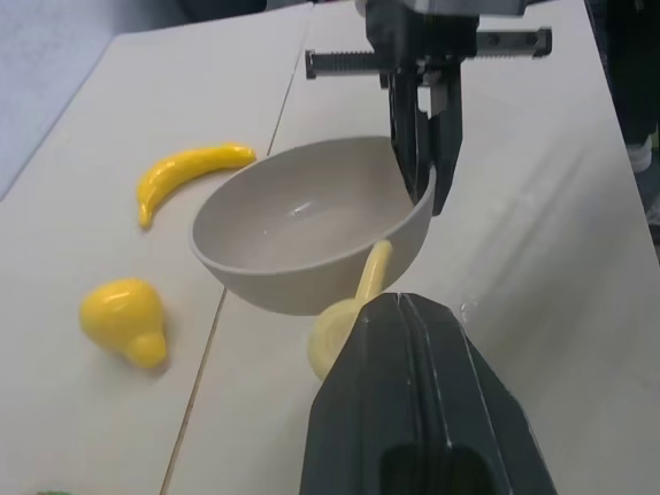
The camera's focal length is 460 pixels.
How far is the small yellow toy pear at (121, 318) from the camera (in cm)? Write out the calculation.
Actual size ~ 6.1 cm
Edges: (119, 280), (125, 357)
Size in the image = sqrt((125 - 119)**2 + (357 - 280)**2) = 77 px
Depth = focal length * actual size / size in the image = 460 * 6.1 / 77 = 36.4 cm
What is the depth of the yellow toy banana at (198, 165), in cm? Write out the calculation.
Actual size ~ 12.1 cm
Edges: (138, 204), (236, 142)
Size in the image = sqrt((236 - 138)**2 + (204 - 142)**2) = 116 px
Depth = focal length * actual size / size in the image = 460 * 12.1 / 116 = 48.0 cm
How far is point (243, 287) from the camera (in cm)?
19.4
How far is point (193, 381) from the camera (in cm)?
34.4
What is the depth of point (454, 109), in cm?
21.8
